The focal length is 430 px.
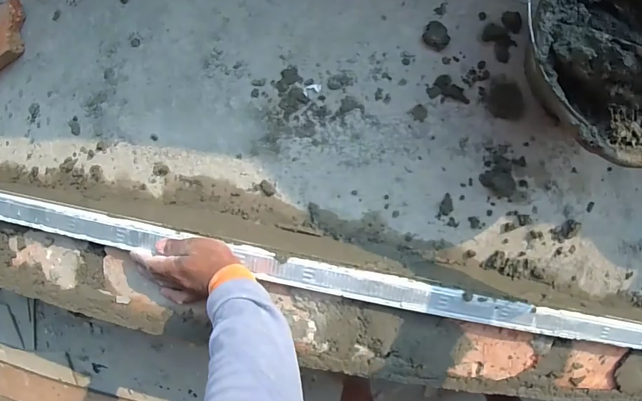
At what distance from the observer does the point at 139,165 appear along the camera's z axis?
1.977 feet

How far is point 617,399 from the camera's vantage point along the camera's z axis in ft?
1.75

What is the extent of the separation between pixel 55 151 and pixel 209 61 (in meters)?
0.30

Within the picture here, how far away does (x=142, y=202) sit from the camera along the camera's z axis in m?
0.61

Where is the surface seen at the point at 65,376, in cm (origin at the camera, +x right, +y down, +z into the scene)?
(-79.1, 47.4, 104.5)

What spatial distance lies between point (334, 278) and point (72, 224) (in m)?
0.37

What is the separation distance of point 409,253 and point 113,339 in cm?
88.2

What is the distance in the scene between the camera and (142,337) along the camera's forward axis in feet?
3.39

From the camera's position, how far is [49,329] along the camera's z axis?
3.459 feet

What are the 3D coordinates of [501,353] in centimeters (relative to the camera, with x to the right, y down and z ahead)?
(25.0, 21.2, 53.6)

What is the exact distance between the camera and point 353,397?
0.77m

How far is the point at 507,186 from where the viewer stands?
0.56 metres

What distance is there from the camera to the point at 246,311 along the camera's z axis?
0.42 m

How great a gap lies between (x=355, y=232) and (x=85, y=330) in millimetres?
907

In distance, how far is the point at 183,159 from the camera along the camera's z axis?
598mm

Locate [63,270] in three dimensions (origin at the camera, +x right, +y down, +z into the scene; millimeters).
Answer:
(-397, 87, 565)
